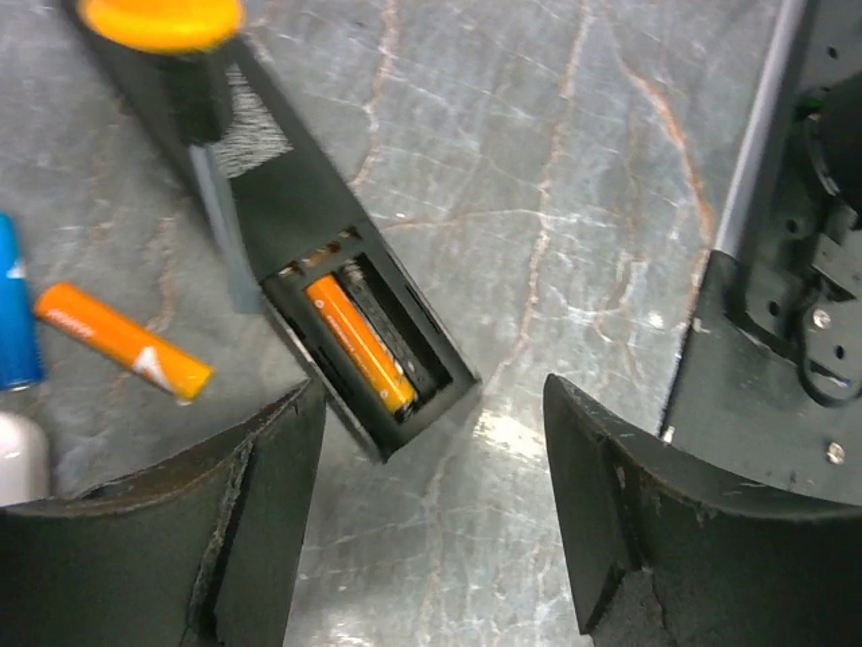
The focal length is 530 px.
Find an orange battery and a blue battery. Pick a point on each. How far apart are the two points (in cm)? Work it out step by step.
Orange battery: at (73, 310), depth ≈ 12.8 cm
Blue battery: at (22, 371), depth ≈ 12.2 cm
Gap across the image ≈ 1.6 cm
Depth gap = 12.8 - 12.2 = 0.6 cm
Total distance = √(gap across the image² + depth gap²) = √(1.6² + 0.6²) = 1.7 cm
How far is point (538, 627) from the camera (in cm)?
16.6
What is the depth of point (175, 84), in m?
0.07
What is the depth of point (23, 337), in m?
0.12
